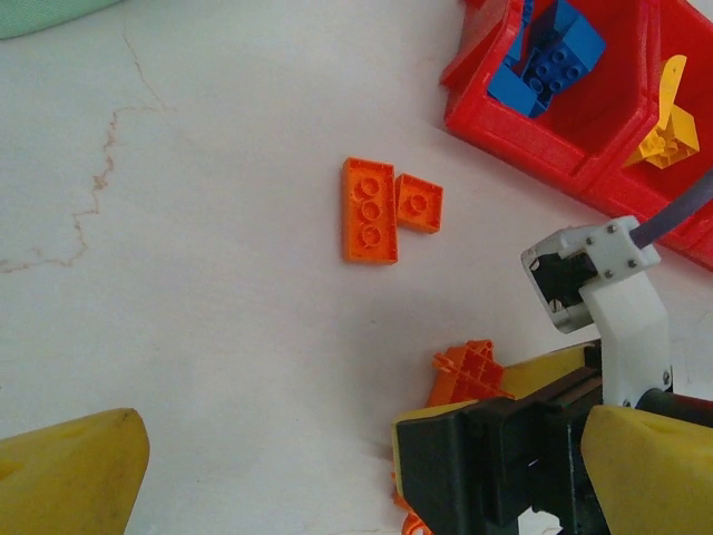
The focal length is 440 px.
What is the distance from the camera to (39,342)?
196mm

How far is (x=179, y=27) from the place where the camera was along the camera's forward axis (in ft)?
0.837

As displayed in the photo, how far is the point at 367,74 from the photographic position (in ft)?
0.995

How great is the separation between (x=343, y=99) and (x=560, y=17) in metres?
0.207

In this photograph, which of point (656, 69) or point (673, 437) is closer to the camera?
point (673, 437)

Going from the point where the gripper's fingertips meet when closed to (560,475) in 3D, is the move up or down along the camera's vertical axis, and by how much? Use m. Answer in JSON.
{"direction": "down", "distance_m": 0.041}

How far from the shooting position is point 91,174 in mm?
219

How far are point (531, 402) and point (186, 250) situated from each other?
0.180 m

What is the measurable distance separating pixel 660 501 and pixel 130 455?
0.321ft

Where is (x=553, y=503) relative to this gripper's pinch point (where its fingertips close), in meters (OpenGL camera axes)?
(0.071, -0.053, -0.067)

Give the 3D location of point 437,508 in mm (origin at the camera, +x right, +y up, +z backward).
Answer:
(33, -99, -178)

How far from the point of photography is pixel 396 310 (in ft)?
0.894

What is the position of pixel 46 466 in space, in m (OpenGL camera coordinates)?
(-0.049, -0.032, -0.069)

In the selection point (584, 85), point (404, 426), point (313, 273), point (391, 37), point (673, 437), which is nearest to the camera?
point (673, 437)

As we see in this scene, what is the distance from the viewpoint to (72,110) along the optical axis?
222 mm

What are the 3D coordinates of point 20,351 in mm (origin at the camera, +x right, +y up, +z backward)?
(-149, -38, -192)

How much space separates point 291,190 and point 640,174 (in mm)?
333

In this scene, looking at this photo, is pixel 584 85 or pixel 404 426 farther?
pixel 584 85

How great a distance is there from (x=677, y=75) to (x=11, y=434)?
1.652ft

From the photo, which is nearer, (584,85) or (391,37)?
(391,37)

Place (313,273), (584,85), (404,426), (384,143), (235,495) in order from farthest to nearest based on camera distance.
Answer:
(584,85) > (384,143) > (313,273) > (235,495) > (404,426)

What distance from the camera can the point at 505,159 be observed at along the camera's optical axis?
33.4 cm

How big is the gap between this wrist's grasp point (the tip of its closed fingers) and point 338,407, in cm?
15.7

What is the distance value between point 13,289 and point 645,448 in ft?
0.784

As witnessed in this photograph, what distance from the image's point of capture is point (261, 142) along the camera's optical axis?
0.855ft

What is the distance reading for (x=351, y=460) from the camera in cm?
24.1

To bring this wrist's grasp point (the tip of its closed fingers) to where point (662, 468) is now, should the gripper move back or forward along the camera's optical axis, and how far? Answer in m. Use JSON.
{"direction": "back", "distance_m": 0.025}
